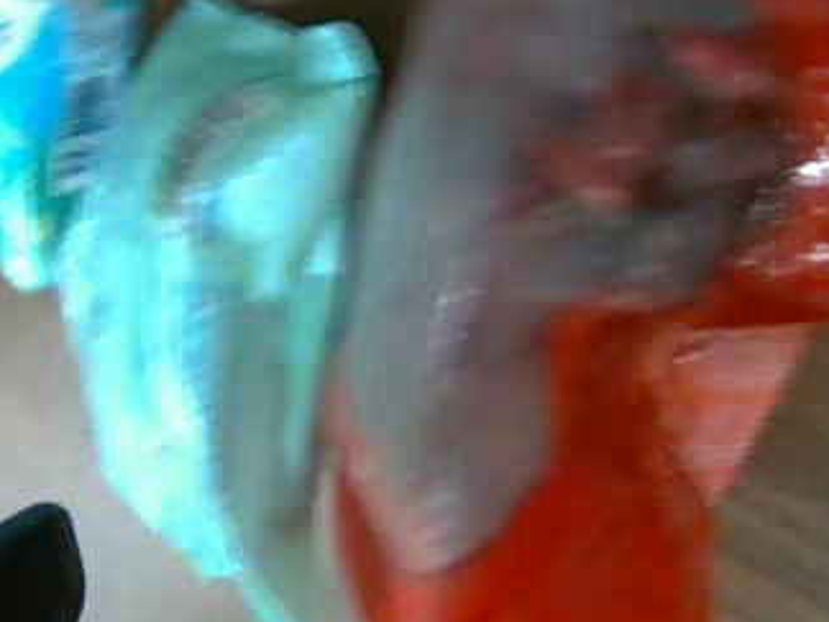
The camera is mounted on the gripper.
Q1. Estimate the vertical offset, in the end effector's frame, from the end-effector axis to the pale green soft packet near x=208, y=239. (in centimeters)
A1. Up 1.6 centimeters

Q2. Lateral shift needed to align the end effector with the pale green soft packet near x=208, y=239, in centimeters?
A2. Left 4.5 centimeters

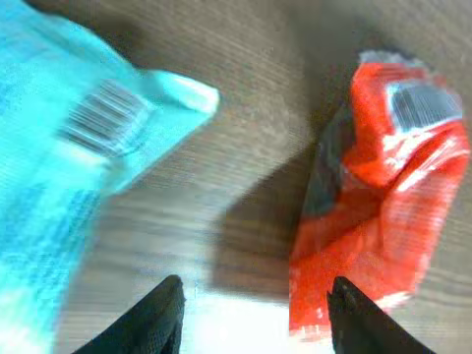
Q3. Estimate the vertical offset, in the end effector's frame, from the end-effector axis to the pale green soft packet. (in centimeters)
A3. Up 3.9 centimeters

Q4. Lateral shift needed to align the end effector with the pale green soft packet, in centimeters?
A4. Left 5.2 centimeters

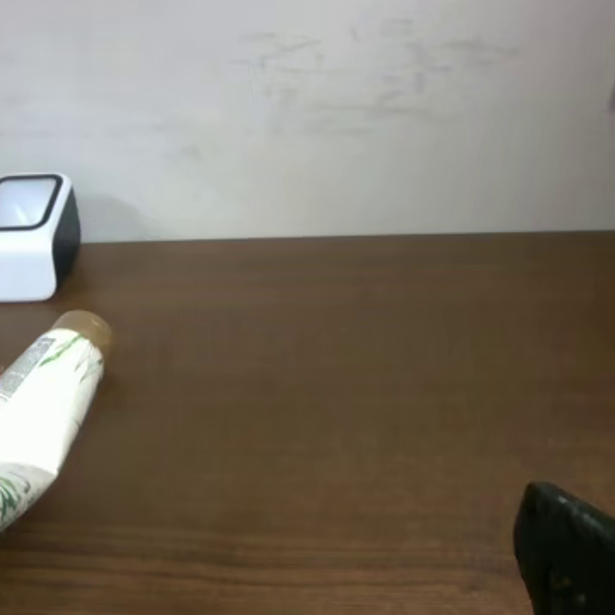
Q5. Lateral shift needed to align the end effector with the tube, in centimeters?
A5. Left 13.0 centimeters

